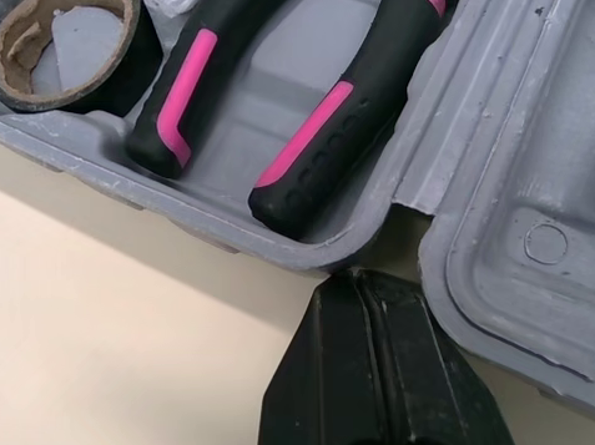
Question: Give me the depth of the spot at pixel column 440, row 162.
A: 8.2 in
B: 3.4 in
C: 5.3 in
Answer: B

Question: The spot at pixel column 129, row 355 from the spot at pixel column 416, row 77, distance?
A: 6.3 in
B: 1.8 in
C: 3.3 in
D: 1.0 in
Answer: C

Question: Depth reading at the spot at pixel column 129, row 355?
A: 2.9 in
B: 4.3 in
C: 6.5 in
Answer: B

